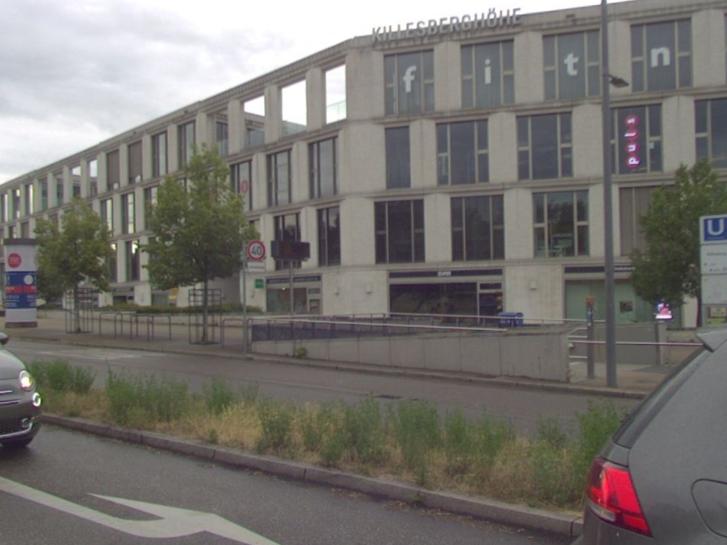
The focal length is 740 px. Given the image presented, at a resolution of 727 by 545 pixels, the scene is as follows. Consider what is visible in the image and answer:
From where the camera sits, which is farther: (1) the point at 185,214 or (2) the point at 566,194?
(2) the point at 566,194

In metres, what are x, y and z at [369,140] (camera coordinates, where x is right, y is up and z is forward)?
(0.31, 7.05, 40.63)

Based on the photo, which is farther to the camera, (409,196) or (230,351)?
(409,196)

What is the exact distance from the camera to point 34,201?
252ft

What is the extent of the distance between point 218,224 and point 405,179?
21041 mm

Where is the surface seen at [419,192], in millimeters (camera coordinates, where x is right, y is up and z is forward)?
(2977, 4199, 39807)

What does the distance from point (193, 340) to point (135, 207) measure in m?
35.1

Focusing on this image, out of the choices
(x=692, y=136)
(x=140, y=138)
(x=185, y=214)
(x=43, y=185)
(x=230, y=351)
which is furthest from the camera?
(x=43, y=185)

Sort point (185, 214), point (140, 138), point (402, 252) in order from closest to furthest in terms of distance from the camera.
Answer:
point (185, 214)
point (402, 252)
point (140, 138)

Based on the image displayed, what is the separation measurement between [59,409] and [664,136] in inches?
1355

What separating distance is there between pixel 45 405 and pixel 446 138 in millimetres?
33108

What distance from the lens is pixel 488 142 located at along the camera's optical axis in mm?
39104

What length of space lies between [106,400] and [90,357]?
1243cm

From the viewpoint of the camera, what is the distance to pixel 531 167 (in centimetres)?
3879

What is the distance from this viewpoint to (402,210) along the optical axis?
41.4m

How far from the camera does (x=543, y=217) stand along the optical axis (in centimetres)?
4272

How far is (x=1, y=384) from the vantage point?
6.79 meters

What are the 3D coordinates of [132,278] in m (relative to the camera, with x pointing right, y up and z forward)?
(-19.49, -0.45, 61.23)

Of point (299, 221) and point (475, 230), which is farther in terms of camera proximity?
point (299, 221)

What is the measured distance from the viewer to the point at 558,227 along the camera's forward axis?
145 feet

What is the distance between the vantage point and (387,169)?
4106cm

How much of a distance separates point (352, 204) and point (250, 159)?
1061cm

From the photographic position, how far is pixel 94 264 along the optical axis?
2864 centimetres
